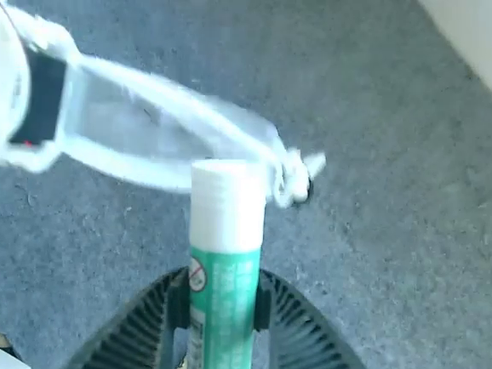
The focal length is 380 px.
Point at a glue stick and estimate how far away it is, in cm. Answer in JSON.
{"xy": [229, 187], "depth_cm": 10.2}
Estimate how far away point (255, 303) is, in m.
0.118
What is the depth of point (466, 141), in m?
0.390
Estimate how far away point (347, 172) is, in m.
0.367
